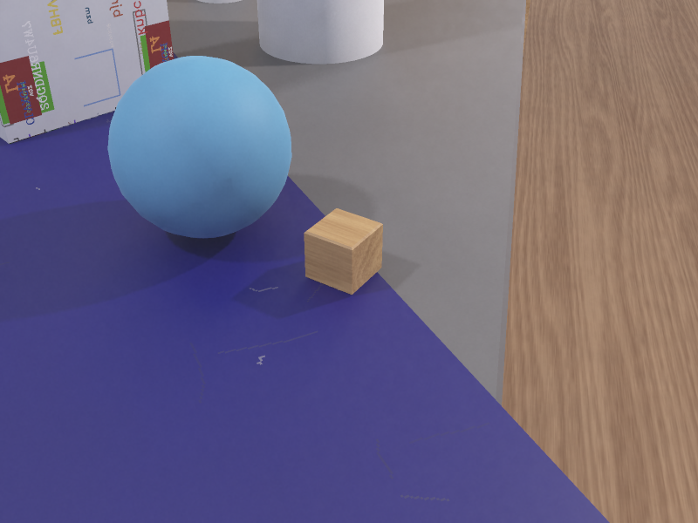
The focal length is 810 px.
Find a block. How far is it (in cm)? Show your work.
Pixel: (343, 250)
Endpoints: (330, 286), (355, 214)
Size in the image = sqrt((355 - 330)**2 + (286 - 214)**2) = 76 px
Real size ~ 2.7 cm
Depth = focal length * real size / size in the image = 810 * 2.7 / 76 = 28.8 cm
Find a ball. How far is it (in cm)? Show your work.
Pixel: (200, 146)
Endpoints: (134, 81), (265, 212)
Size in the image = sqrt((265 - 134)**2 + (212 - 81)**2) = 185 px
Real size ~ 6.4 cm
Depth = focal length * real size / size in the image = 810 * 6.4 / 185 = 28.0 cm
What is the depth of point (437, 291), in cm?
28.7
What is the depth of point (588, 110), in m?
2.122
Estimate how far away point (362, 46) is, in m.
0.473
